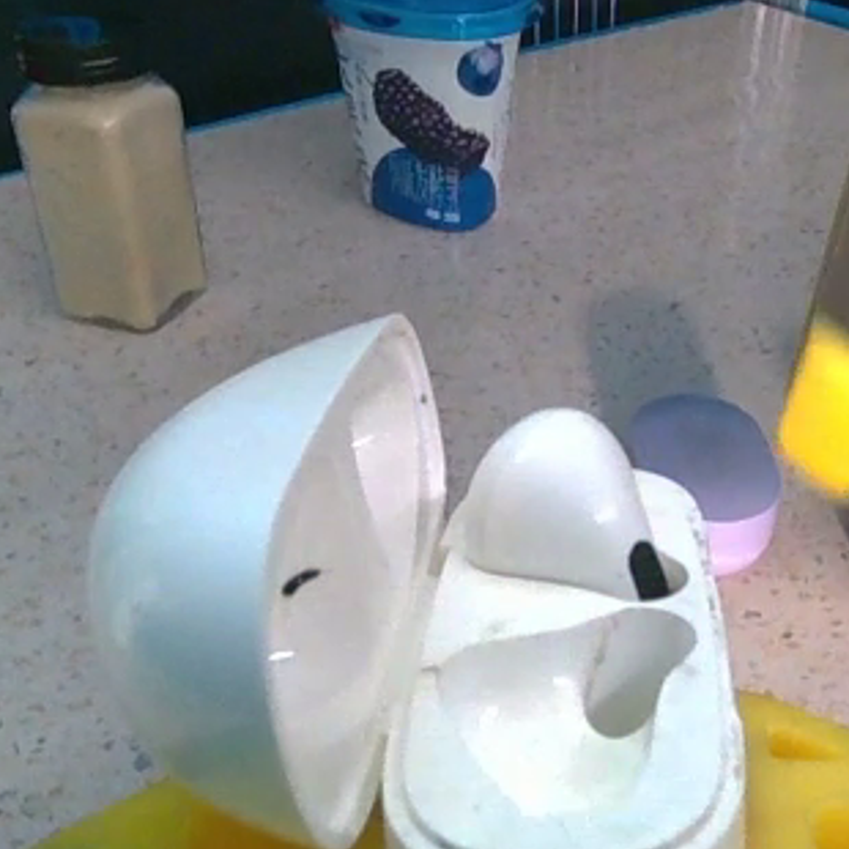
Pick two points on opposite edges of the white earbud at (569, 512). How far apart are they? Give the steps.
Real span ≈ 1.2 cm
Endpoints: (556, 582), (588, 418)
Apparent span = √((588 - 556)² + (582 - 418)²) = 167 px
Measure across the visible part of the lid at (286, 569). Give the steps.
Real span ≈ 2.2 cm
Endpoints: (94, 534), (425, 595)
Apparent span = √((425 - 94)² + (595 - 534)²) = 337 px
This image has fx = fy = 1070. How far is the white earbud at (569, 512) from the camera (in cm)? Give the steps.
Depth = focal length × real span / apparent span = 1070 × 1.2 / 167 = 7.7 cm
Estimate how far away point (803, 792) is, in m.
0.069
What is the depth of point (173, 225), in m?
0.387
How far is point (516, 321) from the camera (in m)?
0.409
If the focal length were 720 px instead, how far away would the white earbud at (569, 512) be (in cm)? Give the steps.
Depth = focal length × real span / apparent span = 720 × 1.2 / 167 = 5.2 cm
